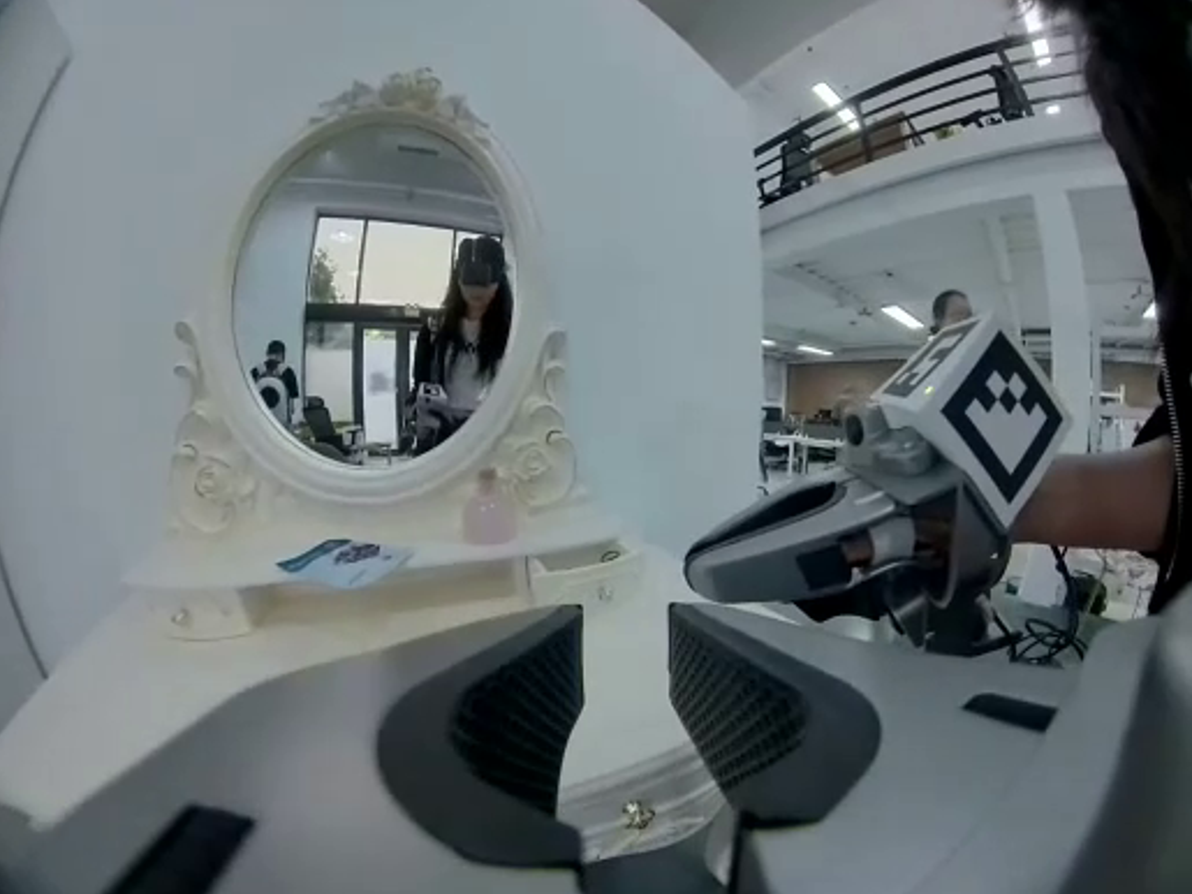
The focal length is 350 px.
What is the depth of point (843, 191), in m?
2.18
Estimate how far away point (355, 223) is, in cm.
41.8
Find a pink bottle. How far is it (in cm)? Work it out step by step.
Pixel: (487, 513)
Endpoints: (489, 469), (489, 543)
Apparent size = 543 − 469 = 74 px
Actual size ≈ 10.4 cm
Distance = focal length × actual size ÷ apparent size = 350 × 10.4 ÷ 74 = 49.2 cm
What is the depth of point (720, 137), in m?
0.80
